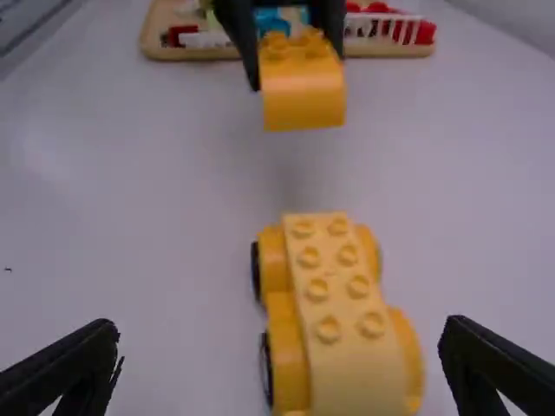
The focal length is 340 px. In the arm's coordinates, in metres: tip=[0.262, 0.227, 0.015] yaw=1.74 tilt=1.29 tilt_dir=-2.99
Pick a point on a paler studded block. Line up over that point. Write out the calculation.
Paler studded block: pixel (357, 375)
Spot straight below the gripper: (277, 381)
Error right in the picture ≈ 0.026 m
Error up in the picture ≈ 0.000 m
Picture right, in the arm's axes = (cos(yaw), sin(yaw)) = (cos(1.74), sin(1.74)) = (-0.168, 0.986)
Picture up, in the arm's axes = (-sin(yaw), cos(yaw)) = (-0.986, -0.168)
Move = error right × picture right + error up × picture up = 0.026 × (-0.168, 0.986) + 0.000 × (-0.986, -0.168) = (-0.004, 0.026) m
New position = tip + move = (0.262, 0.227) + (-0.004, 0.026) = (0.258, 0.253) m
Length of the move = √((-0.004)² + 0.026²) = 0.026 m
Already lined up (within 0.02 m)? 0.026 ≥ 0.02, so no
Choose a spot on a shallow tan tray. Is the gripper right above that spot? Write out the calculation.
Shallow tan tray: pixel (195, 54)
Spot straight below the gripper: (277, 381)
Error right in the picture ≈ -0.091 m
Error up in the picture ≈ 0.355 m
Picture right, in the arm's axes = (cos(yaw), sin(yaw)) = (cos(1.74), sin(1.74)) = (-0.168, 0.986)
Picture up, in the arm's axes = (-sin(yaw), cos(yaw)) = (-0.986, -0.168)
Move = error right × picture right + error up × picture up = -0.091 × (-0.168, 0.986) + 0.355 × (-0.986, -0.168) = (-0.335, -0.149) m
New position = tip + move = (0.262, 0.227) + (-0.335, -0.149) = (-0.073, 0.078) m
Length of the move = √((-0.335)² + (-0.149)²) = 0.367 m
Lined up (within 0.02 m)? 0.367 ≥ 0.02, so no
